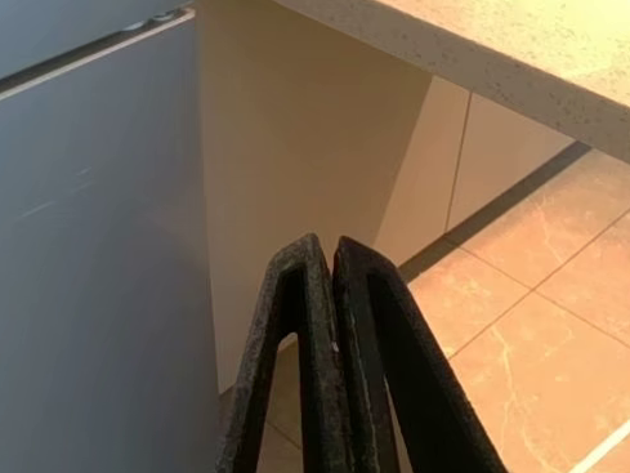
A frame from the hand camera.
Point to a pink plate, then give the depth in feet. This photo doesn't show any pink plate.
